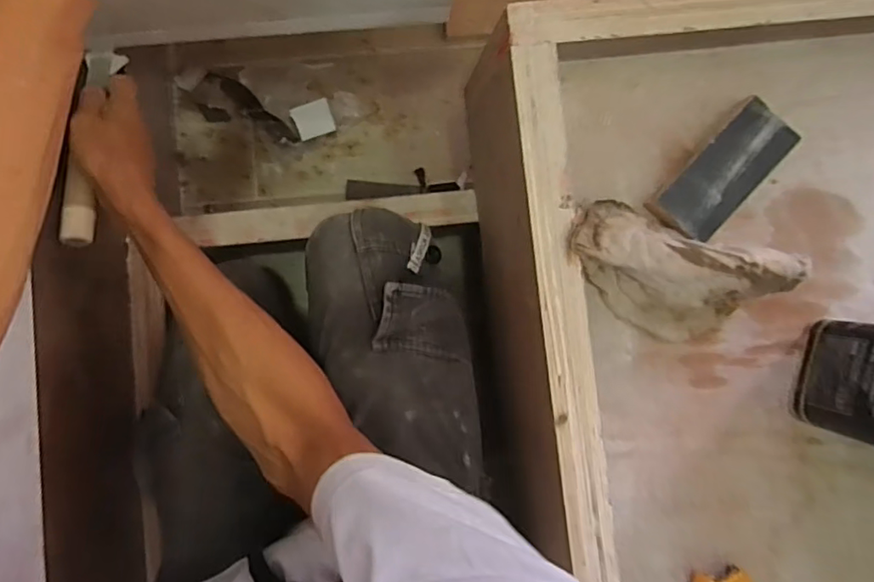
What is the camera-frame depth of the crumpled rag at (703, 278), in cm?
44.4
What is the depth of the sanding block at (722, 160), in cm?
47.1
